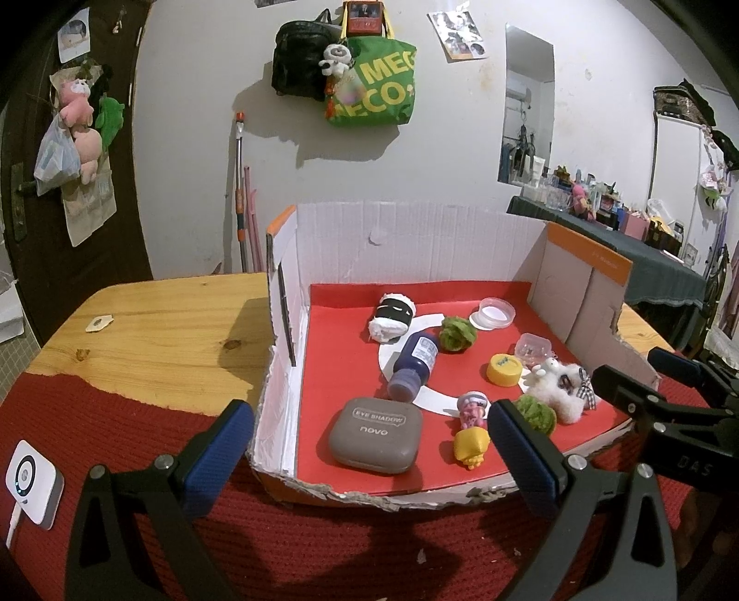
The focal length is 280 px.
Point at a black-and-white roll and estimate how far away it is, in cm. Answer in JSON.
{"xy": [393, 315], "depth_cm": 24.6}
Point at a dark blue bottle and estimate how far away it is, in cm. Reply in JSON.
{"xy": [413, 364], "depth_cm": 19.0}
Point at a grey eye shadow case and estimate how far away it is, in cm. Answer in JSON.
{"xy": [376, 435], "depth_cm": 14.1}
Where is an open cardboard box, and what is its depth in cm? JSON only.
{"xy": [415, 241], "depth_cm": 27.1}
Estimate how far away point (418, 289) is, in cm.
29.2
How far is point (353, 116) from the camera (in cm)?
82.0
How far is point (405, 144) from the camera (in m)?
1.00
